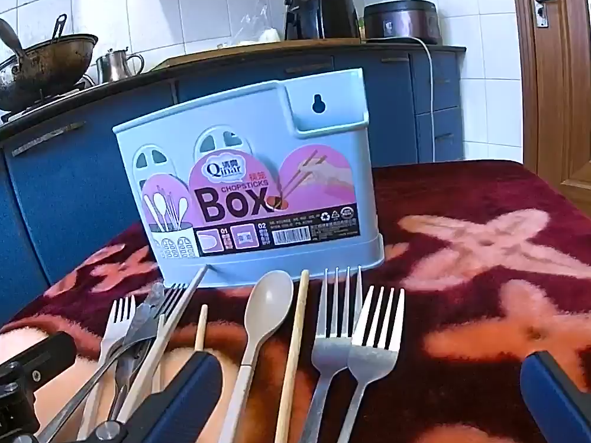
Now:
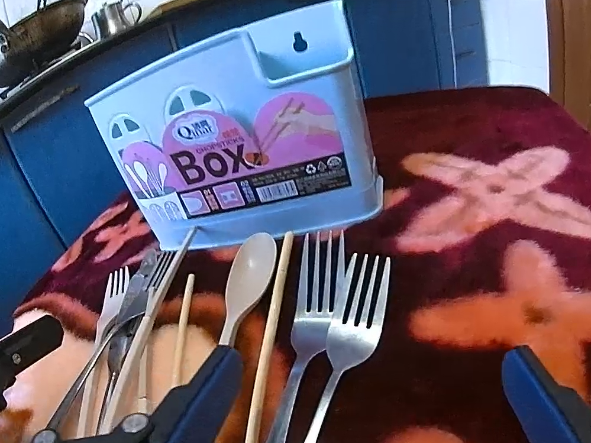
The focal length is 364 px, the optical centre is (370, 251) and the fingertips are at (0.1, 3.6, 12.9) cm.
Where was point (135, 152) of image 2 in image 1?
[158, 184]
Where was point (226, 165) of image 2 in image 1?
[247, 206]
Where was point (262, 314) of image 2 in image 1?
[281, 340]
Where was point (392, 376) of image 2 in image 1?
[413, 387]
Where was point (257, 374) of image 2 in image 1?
[282, 391]
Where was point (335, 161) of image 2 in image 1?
[347, 211]
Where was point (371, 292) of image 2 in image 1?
[388, 319]
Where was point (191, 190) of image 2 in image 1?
[208, 227]
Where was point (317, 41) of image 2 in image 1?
[338, 102]
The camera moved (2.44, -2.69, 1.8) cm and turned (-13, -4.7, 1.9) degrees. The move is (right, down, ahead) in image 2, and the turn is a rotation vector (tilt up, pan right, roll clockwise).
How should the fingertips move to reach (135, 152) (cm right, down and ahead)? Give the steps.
In image 1: (158, 184)
Lens distortion: too large to triangulate
Depth ≈ 20.6 cm
Right of the camera ≈ -16.2 cm
Down from the camera ≈ -6.8 cm
From the fingertips = (right, down, depth) - fingertips = (-16.2, -6.8, 20.6) - (0.1, 3.6, 12.9) = (-16.3, -10.4, 7.7) cm
Between the fingers? no
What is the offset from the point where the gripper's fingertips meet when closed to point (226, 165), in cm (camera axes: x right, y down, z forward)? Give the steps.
In image 1: (247, 206)
Lens distortion: too large to triangulate
Depth ≈ 21.3 cm
Right of the camera ≈ -9.1 cm
Down from the camera ≈ -5.4 cm
From the fingertips = (right, down, depth) - fingertips = (-9.1, -5.4, 21.3) - (0.1, 3.6, 12.9) = (-9.2, -9.0, 8.4) cm
Between the fingers? no
